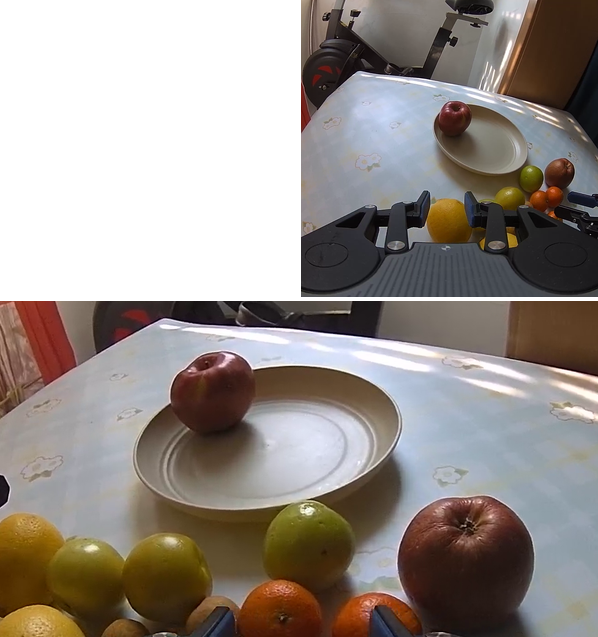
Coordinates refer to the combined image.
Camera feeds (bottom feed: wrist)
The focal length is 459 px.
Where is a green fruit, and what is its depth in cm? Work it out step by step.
Pixel: (310, 546)
Opposite edges: (267, 531), (352, 558)
Size in the image = √((352 − 267)² + (558 − 531)²) = 89 px
Actual size ≈ 4.4 cm
Depth = focal length × actual size ÷ size in the image = 459 × 4.4 ÷ 89 = 22.7 cm
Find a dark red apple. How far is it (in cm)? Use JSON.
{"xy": [465, 561], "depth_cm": 18.5}
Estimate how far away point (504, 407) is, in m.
0.371
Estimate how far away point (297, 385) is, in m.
0.397
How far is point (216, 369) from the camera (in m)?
0.334
